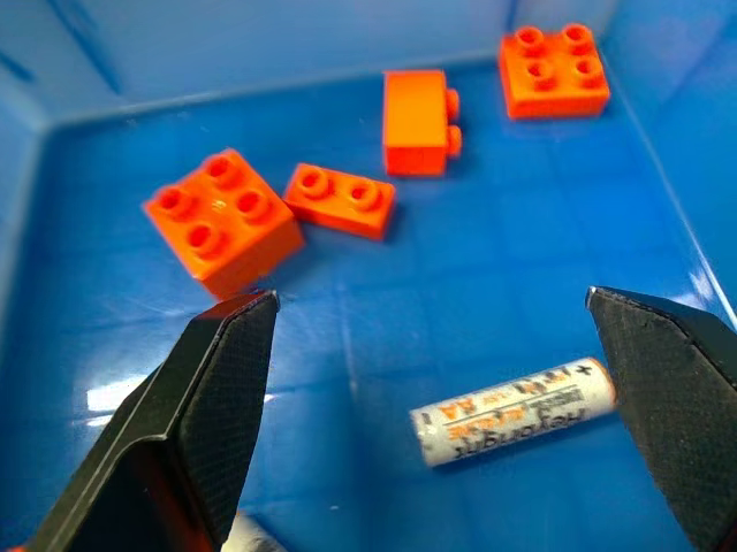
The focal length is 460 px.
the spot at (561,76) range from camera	157 mm
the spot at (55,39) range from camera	144 mm
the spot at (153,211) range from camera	127 mm
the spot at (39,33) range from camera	142 mm
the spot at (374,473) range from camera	113 mm
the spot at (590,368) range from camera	111 mm
